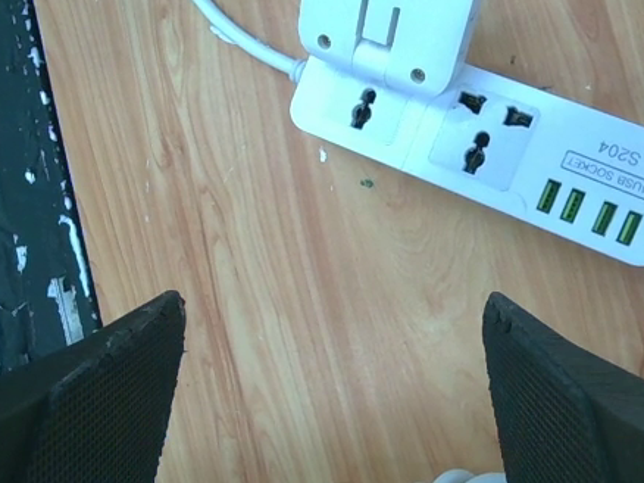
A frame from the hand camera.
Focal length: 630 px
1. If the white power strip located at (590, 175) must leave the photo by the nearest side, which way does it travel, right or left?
right
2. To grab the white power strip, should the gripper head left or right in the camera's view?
right
